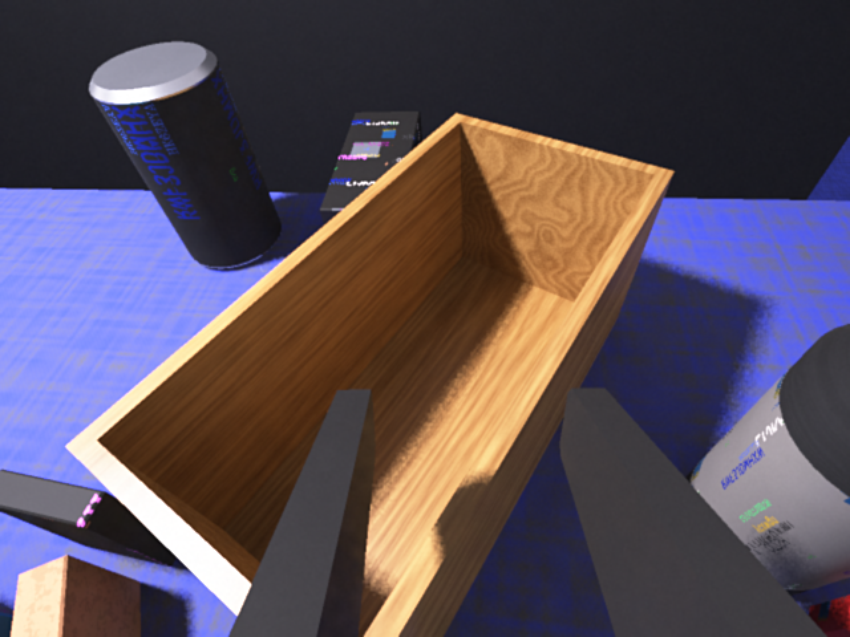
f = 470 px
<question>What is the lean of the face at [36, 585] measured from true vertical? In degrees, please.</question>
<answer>around 90°</answer>
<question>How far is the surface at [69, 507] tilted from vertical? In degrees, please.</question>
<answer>around 90°</answer>
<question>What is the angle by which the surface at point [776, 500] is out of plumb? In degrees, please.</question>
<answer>around 0°</answer>
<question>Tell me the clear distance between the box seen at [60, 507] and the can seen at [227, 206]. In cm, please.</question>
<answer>around 16.1 centimeters</answer>
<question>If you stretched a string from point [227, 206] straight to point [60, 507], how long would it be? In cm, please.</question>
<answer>around 18.3 centimeters</answer>
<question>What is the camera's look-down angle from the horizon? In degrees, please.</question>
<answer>around 51°</answer>
